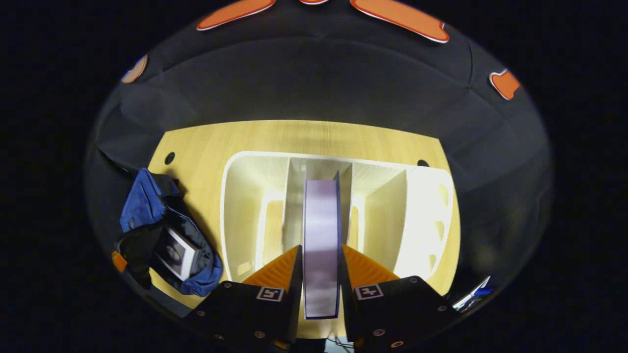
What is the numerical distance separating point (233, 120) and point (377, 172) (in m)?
0.432

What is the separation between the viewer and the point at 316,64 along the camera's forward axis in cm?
19.9

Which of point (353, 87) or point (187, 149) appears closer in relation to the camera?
point (353, 87)

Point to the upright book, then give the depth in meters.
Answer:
(321, 245), 0.138 meters

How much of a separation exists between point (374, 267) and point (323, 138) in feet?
1.238

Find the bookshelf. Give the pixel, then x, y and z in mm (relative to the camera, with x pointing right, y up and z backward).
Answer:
(245, 206), at (-125, -53, -262)

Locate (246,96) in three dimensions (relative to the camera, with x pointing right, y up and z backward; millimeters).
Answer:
(-161, 222, -296)

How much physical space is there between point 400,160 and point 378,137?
0.099 meters

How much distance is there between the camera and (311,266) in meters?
0.126

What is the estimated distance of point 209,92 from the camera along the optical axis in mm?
243

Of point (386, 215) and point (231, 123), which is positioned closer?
point (386, 215)

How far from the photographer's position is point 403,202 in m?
0.194

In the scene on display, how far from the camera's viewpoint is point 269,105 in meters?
0.350

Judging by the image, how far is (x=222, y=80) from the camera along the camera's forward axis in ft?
0.720

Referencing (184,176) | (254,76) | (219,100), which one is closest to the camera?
(254,76)

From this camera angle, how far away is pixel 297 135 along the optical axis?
1.354 feet

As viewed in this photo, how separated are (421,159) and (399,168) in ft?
1.035

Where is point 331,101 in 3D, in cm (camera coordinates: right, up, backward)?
(3.6, 20.3, -31.8)

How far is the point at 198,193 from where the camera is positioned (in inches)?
13.40
